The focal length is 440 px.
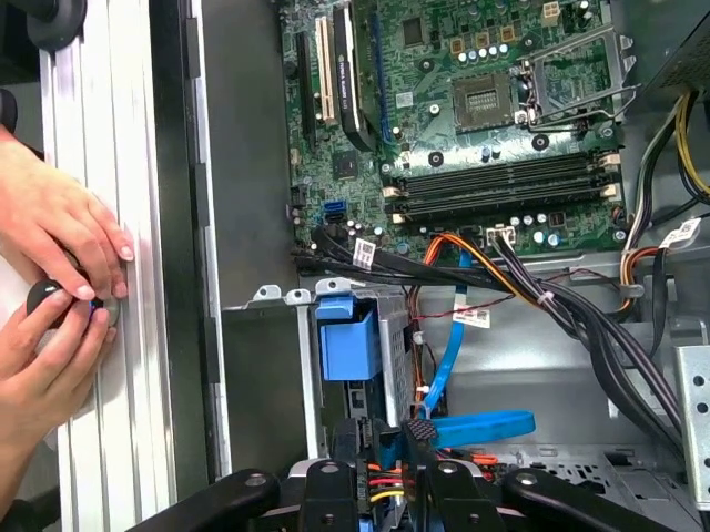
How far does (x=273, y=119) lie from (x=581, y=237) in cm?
24.2

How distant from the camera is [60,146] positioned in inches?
18.30

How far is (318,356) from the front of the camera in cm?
21.3

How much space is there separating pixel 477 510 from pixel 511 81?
31.2cm

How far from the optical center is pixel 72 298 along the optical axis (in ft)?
1.300

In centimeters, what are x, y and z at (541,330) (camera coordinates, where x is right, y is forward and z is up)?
(14.1, 32.7, -4.5)

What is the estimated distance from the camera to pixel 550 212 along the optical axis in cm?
30.7

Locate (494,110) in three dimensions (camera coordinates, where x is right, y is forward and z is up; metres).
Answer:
(0.105, 0.324, 0.119)

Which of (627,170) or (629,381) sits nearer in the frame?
(629,381)

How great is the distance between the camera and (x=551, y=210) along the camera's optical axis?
30.8 cm

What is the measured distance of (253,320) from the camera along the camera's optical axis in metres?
0.289

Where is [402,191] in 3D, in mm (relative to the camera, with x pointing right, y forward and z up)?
(37, 329, 60)

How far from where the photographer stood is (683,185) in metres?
0.296

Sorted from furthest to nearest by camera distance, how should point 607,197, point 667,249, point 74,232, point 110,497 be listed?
1. point 110,497
2. point 74,232
3. point 607,197
4. point 667,249

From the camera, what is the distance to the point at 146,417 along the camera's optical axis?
423 mm

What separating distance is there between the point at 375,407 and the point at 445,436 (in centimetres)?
4.6

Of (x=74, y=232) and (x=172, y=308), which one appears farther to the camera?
(x=74, y=232)

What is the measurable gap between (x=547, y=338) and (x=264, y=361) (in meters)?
0.207

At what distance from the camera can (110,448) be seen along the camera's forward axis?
0.434 m

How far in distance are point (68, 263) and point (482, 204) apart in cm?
35.7

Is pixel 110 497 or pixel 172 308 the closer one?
pixel 172 308

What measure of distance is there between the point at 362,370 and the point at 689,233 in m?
0.177

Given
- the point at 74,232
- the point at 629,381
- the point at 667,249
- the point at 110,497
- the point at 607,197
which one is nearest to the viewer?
the point at 629,381
